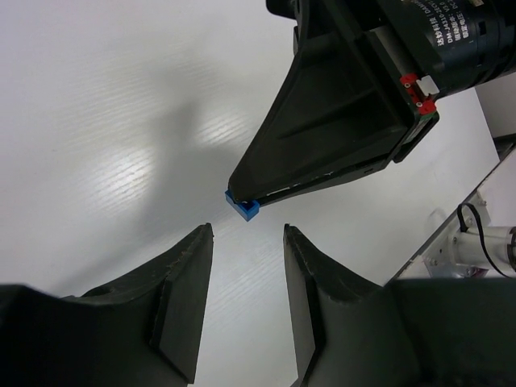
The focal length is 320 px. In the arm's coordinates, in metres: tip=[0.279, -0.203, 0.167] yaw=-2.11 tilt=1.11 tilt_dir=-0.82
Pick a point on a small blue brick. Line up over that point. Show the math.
Small blue brick: pixel (242, 210)
Spot straight below the gripper: (167, 240)
Offset right in the picture ≈ -0.002 m
Offset up in the picture ≈ 0.011 m
Picture right, in the arm's axes = (cos(yaw), sin(yaw)) = (cos(-2.11), sin(-2.11)) = (-0.513, -0.858)
Picture up, in the arm's axes = (-sin(yaw), cos(yaw)) = (0.858, -0.513)
Move = offset right × picture right + offset up × picture up = -0.002 × (-0.513, -0.858) + 0.011 × (0.858, -0.513) = (0.010, -0.004) m
Goal = tip + move = (0.279, -0.203) + (0.010, -0.004) = (0.289, -0.207) m
Length of the move = √(0.010² + (-0.004)²) = 0.011 m
Lined up before the move (within 0.02 m)? 0.011 < 0.02, so yes
